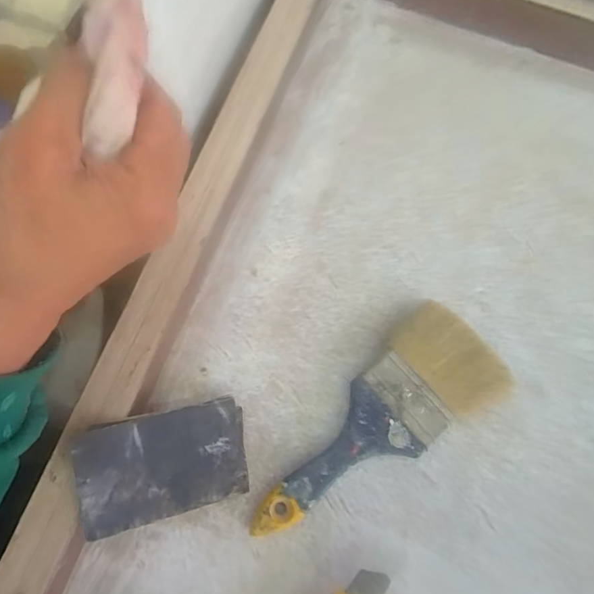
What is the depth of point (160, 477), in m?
0.305
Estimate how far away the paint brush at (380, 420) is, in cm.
33.4
